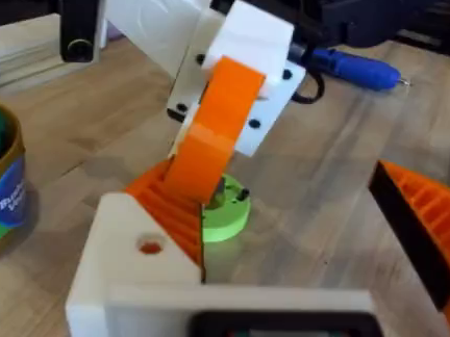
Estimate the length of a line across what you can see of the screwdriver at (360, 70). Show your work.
Actual span ≈ 4.6 cm
Edges: (357, 85), (363, 57)
Span in the image = √((363 − 357)² + (85 − 57)²) = 29 px
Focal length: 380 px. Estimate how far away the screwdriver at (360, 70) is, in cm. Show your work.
Depth = focal length × actual span / span in the image = 380 × 4.6 / 29 = 60.3 cm
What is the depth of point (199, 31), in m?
0.219
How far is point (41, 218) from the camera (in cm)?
36.6
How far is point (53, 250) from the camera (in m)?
0.339
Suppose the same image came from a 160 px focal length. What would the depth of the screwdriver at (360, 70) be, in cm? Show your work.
Depth = focal length × actual span / span in the image = 160 × 4.6 / 29 = 25.4 cm
